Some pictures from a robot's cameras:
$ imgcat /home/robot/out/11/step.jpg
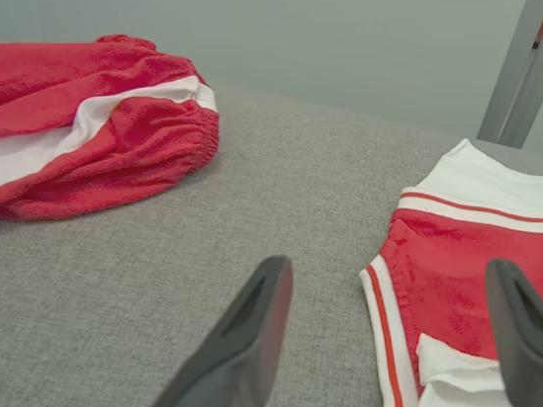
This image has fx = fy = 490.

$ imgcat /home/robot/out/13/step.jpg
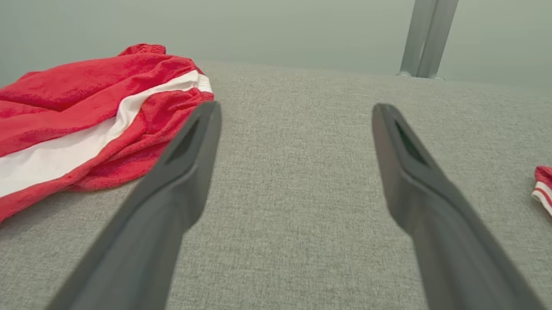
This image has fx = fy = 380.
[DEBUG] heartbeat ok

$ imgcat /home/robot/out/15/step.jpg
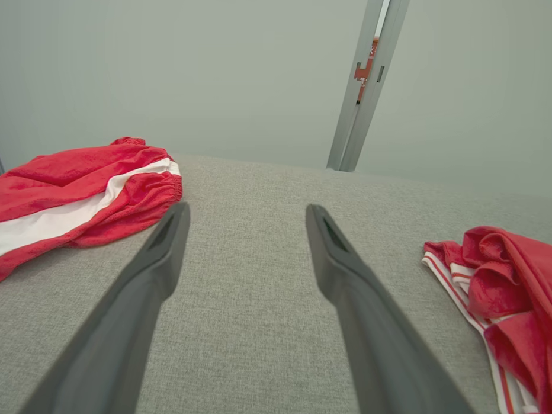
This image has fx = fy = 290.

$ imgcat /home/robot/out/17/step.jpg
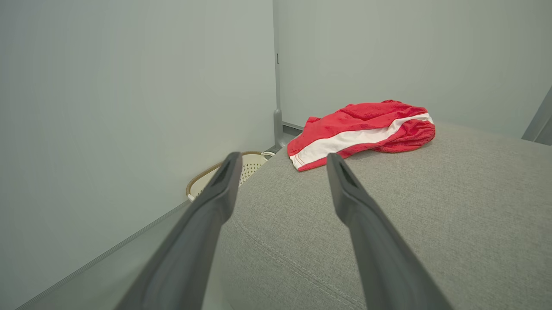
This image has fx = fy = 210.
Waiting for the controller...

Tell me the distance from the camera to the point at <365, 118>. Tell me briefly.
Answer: The camera is 437 mm from the point at <365, 118>.
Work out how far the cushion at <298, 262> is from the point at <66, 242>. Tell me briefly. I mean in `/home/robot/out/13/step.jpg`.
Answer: Roughly 145 mm in a straight line.
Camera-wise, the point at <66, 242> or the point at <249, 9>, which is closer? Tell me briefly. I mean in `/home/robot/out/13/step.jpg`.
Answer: Going with the point at <66, 242>.
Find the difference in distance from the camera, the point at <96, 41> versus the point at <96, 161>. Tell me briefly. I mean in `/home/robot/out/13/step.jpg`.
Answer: The point at <96, 41> is 504 mm farther back.
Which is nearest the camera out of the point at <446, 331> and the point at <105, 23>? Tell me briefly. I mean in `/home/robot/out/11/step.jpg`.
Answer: That's the point at <446, 331>.
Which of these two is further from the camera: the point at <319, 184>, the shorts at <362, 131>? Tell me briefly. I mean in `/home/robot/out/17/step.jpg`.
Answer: It would be the shorts at <362, 131>.
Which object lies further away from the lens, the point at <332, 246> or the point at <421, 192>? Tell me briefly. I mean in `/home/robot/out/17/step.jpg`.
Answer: Looks like the point at <421, 192>.
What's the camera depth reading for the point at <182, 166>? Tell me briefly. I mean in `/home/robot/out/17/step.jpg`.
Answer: 632 mm.
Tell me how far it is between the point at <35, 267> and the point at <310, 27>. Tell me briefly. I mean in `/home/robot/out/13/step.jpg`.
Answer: Around 611 mm.
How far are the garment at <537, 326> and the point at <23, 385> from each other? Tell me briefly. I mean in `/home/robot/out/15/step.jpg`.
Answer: Roughly 335 mm in a straight line.
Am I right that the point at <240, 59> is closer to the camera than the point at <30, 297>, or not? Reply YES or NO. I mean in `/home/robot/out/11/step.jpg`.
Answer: NO
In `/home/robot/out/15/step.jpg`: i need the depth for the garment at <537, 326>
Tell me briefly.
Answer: 210 mm from the camera.
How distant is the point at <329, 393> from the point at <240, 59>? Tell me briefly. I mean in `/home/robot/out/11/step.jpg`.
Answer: Roughly 631 mm.
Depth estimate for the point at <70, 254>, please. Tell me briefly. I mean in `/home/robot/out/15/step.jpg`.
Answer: Maybe 236 mm.
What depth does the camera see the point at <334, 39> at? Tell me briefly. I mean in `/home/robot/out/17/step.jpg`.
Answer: The camera is 824 mm from the point at <334, 39>.
